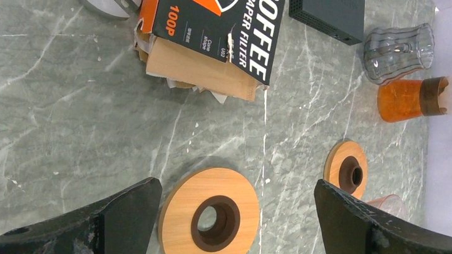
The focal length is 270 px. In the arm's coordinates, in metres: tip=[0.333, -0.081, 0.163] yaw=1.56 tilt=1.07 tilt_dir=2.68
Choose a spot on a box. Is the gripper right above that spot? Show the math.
Box: at (215, 56)
Where the gripper would land: (146, 170)
Error right in the image ~ 0.038 m
Error up in the image ~ 0.105 m
Image right, in the arm's axes = (cos(yaw), sin(yaw)) = (cos(1.56), sin(1.56)) = (0.011, 1.000)
Image up, in the arm's axes = (-sin(yaw), cos(yaw)) = (-1.000, 0.011)
Move = error right * image right + error up * image up = 0.038 * (0.011, 1.000) + 0.105 * (-1.000, 0.011) = (-0.105, 0.039) m
Target = tip + move = (0.333, -0.081) + (-0.105, 0.039) = (0.228, -0.042) m
Length of the move = sqrt((-0.105)**2 + 0.039**2) = 0.112 m
Lined up (within 0.02 m)? 0.112 >= 0.02, so no
